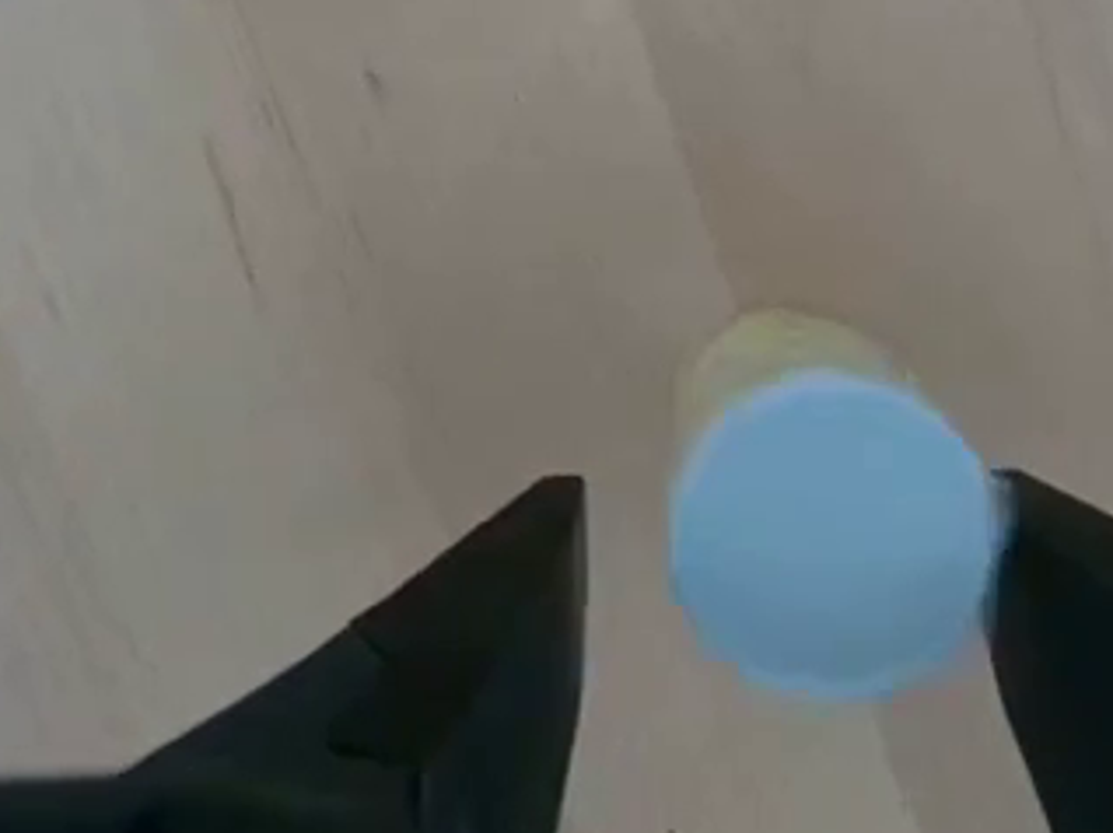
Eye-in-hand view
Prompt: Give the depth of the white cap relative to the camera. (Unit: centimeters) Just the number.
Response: 8

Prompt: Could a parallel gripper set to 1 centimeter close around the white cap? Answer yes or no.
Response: no

